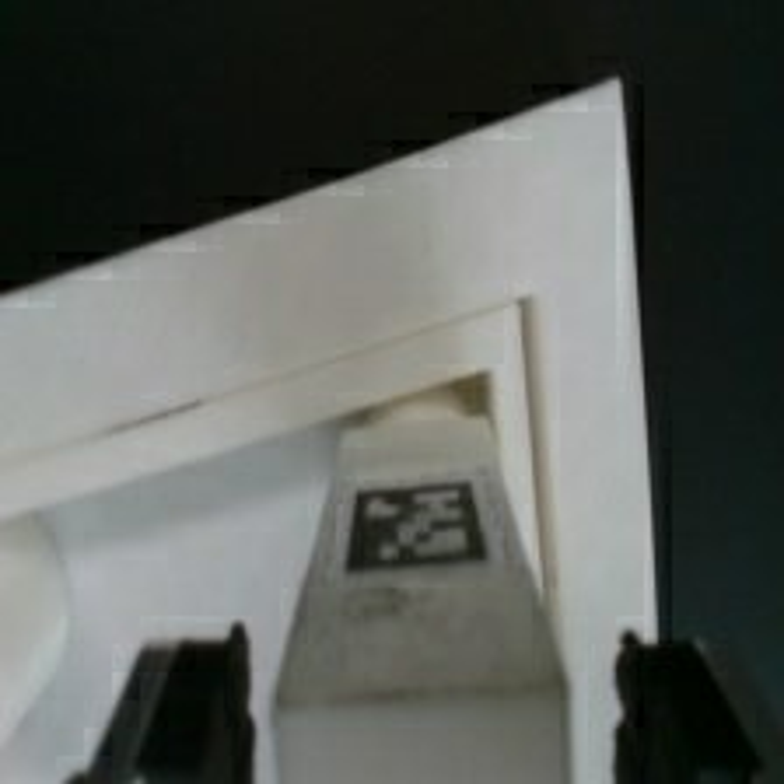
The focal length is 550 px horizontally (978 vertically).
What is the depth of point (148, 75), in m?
0.137
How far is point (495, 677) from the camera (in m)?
0.061
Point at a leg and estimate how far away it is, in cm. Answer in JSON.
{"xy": [428, 544], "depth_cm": 7.3}
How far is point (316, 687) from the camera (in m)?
0.062
